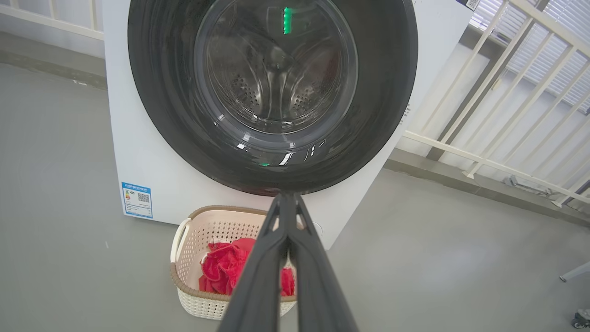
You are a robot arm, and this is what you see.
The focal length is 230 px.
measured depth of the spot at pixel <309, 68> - 44.3 centimetres.
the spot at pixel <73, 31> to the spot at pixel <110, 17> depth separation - 69.4 centimetres.
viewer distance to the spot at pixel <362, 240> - 86.7 centimetres.
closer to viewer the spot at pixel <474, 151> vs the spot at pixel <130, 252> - The spot at pixel <130, 252>.
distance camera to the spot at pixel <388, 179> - 139.0 centimetres.
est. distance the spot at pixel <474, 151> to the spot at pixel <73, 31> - 266.7 centimetres.
